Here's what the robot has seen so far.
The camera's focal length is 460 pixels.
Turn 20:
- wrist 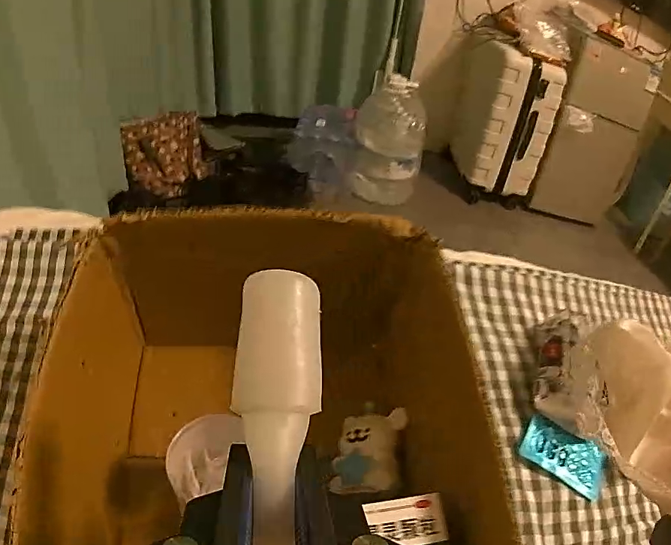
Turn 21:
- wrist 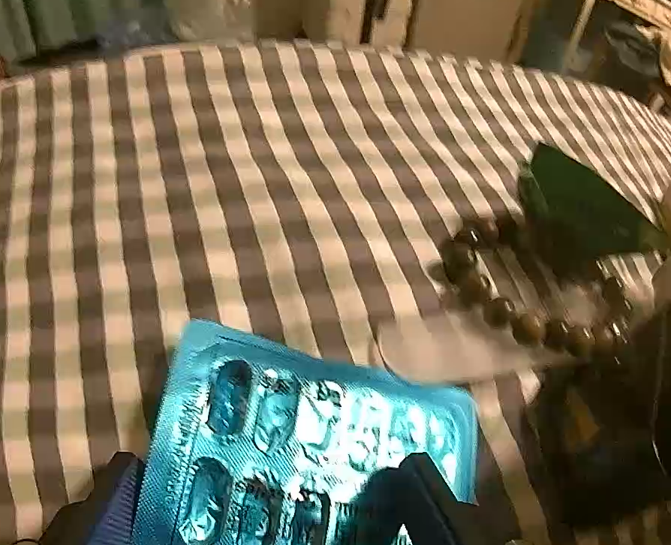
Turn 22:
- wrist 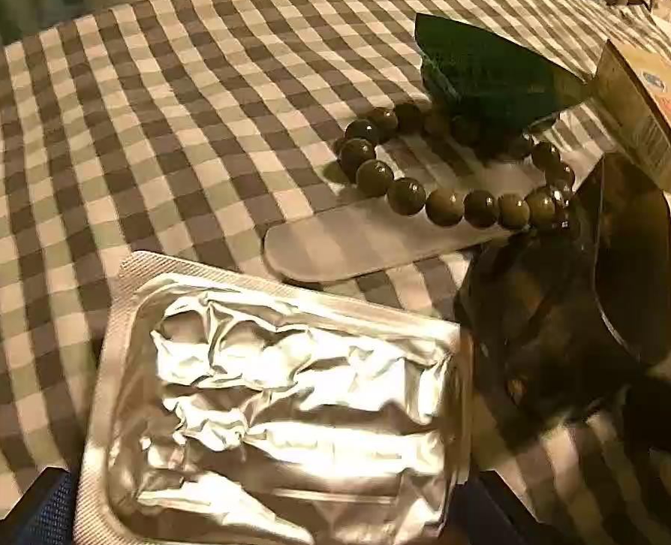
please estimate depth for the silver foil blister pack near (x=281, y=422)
10.0cm
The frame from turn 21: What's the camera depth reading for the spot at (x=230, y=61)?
22.0cm
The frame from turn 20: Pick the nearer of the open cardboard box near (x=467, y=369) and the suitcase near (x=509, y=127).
The open cardboard box
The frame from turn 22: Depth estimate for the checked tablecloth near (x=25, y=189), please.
13.4cm
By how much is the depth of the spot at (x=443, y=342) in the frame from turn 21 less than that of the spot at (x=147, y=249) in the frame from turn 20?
13.2cm
